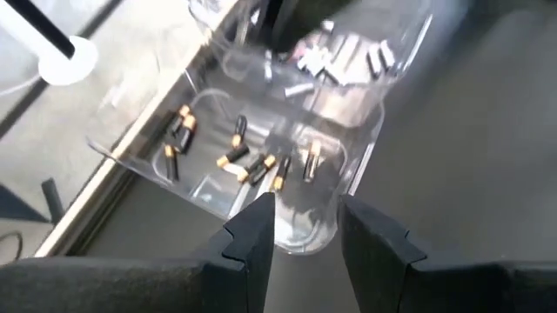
- Say how far point column 162, row 104 is from point column 28, row 63. Use inches. Format: JSON
- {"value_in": 72.9}
- What's the distance from my viewpoint to point column 162, row 104 (inches)? Format: JSON
- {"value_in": 14.7}
- Estimate, in the real 3D scene, the distance from point column 509, row 209 to point column 402, row 91. Use inches. Format: JSON
- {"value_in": 7.6}
- How far is point column 402, row 91 from me, looking through this camera (inches)? Format: JSON
- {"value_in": 15.3}
